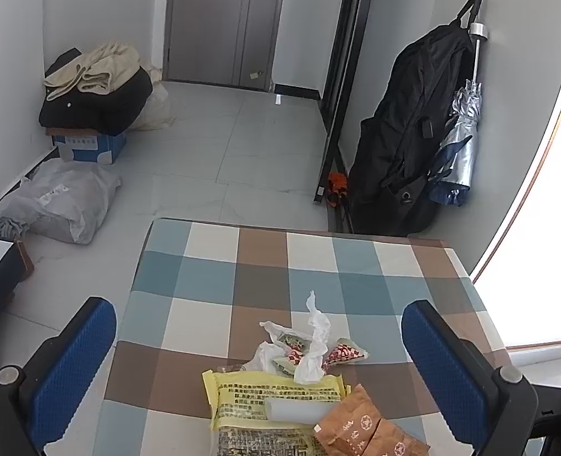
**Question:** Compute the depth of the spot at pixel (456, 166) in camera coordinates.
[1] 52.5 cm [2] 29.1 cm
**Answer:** 1

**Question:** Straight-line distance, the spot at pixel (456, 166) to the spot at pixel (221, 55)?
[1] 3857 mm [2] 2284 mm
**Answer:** 2

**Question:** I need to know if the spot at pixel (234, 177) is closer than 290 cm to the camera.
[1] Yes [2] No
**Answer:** 1

